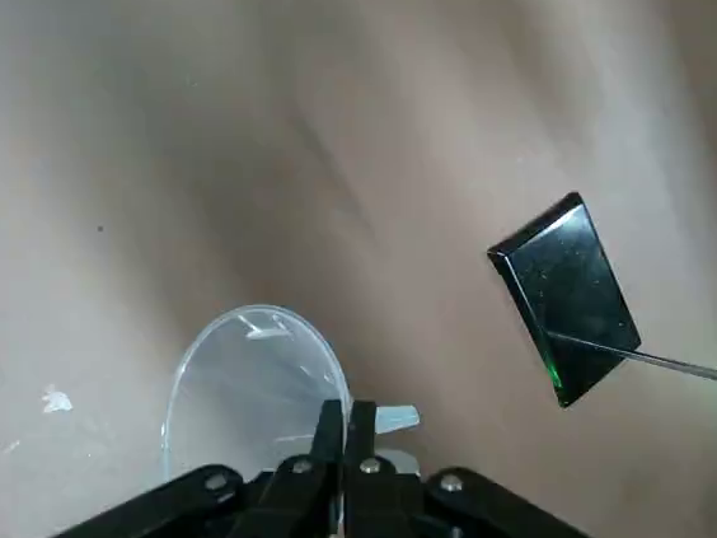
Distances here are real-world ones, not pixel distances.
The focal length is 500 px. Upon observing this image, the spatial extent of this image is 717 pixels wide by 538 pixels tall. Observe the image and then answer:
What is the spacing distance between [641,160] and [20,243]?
64.0cm

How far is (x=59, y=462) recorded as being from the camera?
398 mm

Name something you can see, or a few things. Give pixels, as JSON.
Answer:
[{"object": "glass funnel", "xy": [257, 384]}]

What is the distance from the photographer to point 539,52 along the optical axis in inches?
20.63

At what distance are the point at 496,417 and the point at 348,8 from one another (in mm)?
440

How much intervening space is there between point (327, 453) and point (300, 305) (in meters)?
0.34

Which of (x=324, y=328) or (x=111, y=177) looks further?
(x=324, y=328)

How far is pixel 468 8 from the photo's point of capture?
1.617ft

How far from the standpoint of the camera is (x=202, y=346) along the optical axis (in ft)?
0.67

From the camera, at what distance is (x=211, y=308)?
16.91 inches

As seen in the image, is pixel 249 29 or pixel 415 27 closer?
pixel 249 29

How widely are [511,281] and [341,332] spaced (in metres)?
0.19

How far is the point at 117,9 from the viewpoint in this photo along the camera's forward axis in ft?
1.29

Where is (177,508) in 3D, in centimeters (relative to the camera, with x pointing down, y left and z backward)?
(4.6, 3.5, -9.6)

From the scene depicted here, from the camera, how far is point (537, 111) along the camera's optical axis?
0.53 m

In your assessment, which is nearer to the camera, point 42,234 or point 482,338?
point 42,234

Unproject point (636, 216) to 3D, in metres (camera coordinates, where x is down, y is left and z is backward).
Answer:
(-0.063, -0.337, -0.582)

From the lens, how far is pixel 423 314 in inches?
19.51
